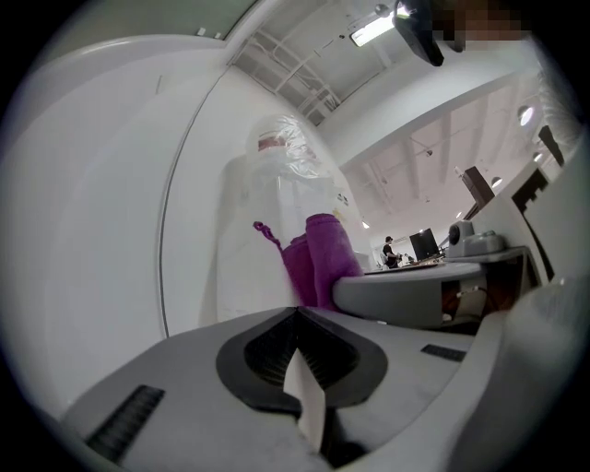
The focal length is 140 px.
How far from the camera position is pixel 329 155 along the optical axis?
178.4cm

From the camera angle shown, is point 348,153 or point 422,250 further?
point 422,250

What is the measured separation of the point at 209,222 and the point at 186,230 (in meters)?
0.070

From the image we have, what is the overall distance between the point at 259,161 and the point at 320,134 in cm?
246.1

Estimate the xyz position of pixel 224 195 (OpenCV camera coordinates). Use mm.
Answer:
(-239, -131, 424)

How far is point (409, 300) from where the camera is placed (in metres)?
0.058

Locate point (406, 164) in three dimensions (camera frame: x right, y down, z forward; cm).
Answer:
(321.9, -207.8, 318.1)

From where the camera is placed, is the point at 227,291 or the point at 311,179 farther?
the point at 311,179

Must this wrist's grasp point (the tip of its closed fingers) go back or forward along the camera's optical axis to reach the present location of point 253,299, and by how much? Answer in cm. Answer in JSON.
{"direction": "forward", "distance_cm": 6.1}

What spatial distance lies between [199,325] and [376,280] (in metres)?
0.368

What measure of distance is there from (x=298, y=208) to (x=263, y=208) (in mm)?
51

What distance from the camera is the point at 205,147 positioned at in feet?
1.372

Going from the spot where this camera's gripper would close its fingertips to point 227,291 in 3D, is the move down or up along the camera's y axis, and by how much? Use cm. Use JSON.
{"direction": "down", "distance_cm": 5.8}

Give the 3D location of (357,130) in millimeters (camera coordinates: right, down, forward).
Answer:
(899, -1549, 1664)

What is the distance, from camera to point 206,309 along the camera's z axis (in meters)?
0.275

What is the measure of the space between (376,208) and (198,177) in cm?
628.7

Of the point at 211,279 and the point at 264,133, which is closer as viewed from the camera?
the point at 211,279

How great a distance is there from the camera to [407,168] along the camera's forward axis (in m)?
3.301

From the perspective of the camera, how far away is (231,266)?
0.804 ft

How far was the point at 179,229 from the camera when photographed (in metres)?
0.292

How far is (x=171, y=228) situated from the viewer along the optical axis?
10.93 inches

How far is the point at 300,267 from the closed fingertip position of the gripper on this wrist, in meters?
0.027

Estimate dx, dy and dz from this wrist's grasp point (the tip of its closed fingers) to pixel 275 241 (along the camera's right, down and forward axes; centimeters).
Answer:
(-3.2, -4.7, 4.6)

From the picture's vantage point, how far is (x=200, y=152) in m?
0.399

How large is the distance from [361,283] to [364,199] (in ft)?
17.898

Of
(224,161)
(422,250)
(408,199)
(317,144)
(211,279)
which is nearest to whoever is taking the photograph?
(211,279)

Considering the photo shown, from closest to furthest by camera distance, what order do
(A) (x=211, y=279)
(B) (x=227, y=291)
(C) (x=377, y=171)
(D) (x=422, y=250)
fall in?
(B) (x=227, y=291)
(A) (x=211, y=279)
(D) (x=422, y=250)
(C) (x=377, y=171)
